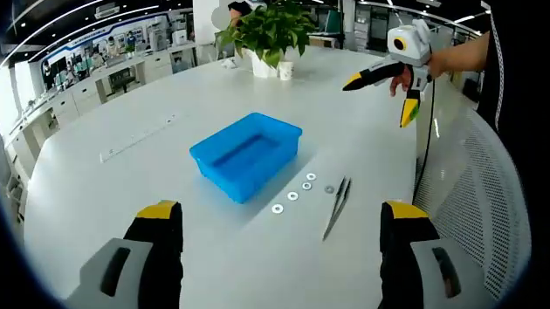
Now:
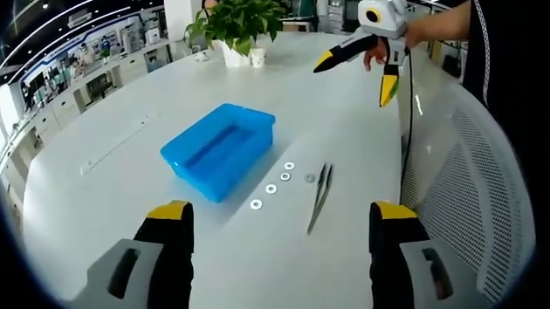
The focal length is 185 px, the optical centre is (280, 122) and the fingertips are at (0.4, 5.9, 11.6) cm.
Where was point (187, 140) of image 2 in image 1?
[216, 143]
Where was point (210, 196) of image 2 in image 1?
[235, 197]
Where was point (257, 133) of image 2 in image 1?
[284, 143]
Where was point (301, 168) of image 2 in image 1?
[322, 180]
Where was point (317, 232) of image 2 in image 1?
[332, 239]
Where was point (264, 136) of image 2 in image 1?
[289, 146]
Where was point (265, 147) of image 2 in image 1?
[290, 156]
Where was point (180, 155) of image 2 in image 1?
[208, 156]
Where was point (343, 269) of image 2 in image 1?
[352, 275]
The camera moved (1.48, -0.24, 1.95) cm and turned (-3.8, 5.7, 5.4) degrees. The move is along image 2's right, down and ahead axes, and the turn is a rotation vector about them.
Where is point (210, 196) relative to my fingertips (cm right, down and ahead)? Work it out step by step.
In image 1: (235, 197)
Lens distortion: too large to triangulate
Depth by eye ≈ 21.9 cm
Right of the camera ≈ -9.3 cm
Down from the camera ≈ 10.0 cm
From the fingertips = (right, down, depth) - fingertips = (-9.3, 10.0, 21.9) - (0.4, 5.9, 11.6) = (-9.7, 4.1, 10.3) cm
If I closed now, would that point be between the fingertips? no
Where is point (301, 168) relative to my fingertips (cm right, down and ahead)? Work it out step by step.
In image 1: (322, 180)
Lens distortion: small
Corrected for the turn = (322, 180) rotated by (3.8, -5.7, -5.4) degrees = (307, 163)
Shift in x = 307 - 301 = 6 px, too small to triangulate
Depth by eye ≈ 27.9 cm
Right of the camera ≈ 3.2 cm
Down from the camera ≈ 7.3 cm
From the fingertips = (right, down, depth) - fingertips = (3.2, 7.3, 27.9) - (0.4, 5.9, 11.6) = (2.8, 1.4, 16.3) cm
If I closed now, would that point be between the fingertips? no
